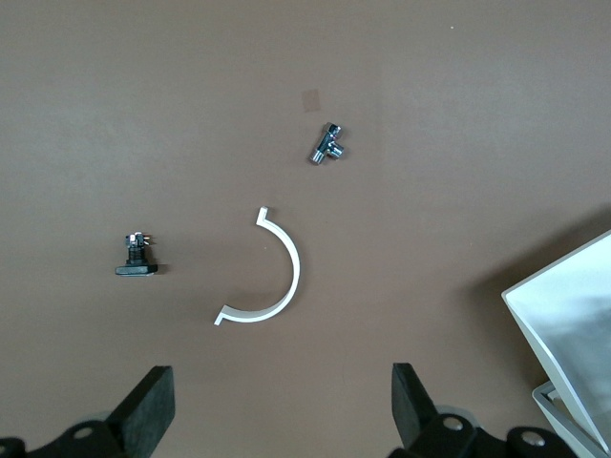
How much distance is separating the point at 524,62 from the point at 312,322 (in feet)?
1.58

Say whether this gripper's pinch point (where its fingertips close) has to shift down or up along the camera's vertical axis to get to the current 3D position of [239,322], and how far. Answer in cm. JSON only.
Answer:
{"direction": "down", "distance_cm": 7.9}

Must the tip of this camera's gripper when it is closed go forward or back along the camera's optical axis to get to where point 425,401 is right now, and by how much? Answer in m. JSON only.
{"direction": "back", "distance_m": 0.046}

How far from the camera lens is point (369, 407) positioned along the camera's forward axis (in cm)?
59.7

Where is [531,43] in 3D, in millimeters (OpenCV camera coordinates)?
(304, -259, 500)

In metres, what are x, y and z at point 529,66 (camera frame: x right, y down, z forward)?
(0.304, -0.230, 0.505)

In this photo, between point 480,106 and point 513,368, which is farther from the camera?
point 513,368

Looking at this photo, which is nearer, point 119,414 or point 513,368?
point 119,414

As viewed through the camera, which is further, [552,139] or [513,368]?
[513,368]

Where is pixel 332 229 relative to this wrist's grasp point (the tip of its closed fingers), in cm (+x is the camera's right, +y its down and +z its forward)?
(4.6, -6.8, 38.8)

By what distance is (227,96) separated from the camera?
526 mm

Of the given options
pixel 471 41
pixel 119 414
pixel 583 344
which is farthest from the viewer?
pixel 583 344

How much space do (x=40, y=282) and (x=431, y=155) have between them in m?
0.63

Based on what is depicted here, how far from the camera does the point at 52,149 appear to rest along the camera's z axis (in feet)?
1.79

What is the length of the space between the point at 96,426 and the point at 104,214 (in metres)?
0.53

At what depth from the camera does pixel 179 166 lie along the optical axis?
1.786ft

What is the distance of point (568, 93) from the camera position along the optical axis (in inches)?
20.05

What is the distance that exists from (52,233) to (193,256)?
0.22 metres

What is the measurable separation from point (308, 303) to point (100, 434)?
476 millimetres

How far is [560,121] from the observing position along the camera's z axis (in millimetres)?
516

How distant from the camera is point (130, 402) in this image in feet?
0.40

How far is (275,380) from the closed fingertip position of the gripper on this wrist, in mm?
467

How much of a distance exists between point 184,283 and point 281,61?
0.36 m

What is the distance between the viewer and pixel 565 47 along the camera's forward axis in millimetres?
499

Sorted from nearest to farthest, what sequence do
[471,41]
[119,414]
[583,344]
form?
[119,414]
[471,41]
[583,344]

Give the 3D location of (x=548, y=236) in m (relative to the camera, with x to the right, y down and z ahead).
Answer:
(0.355, 0.004, 0.543)

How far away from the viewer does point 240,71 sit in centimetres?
52.0
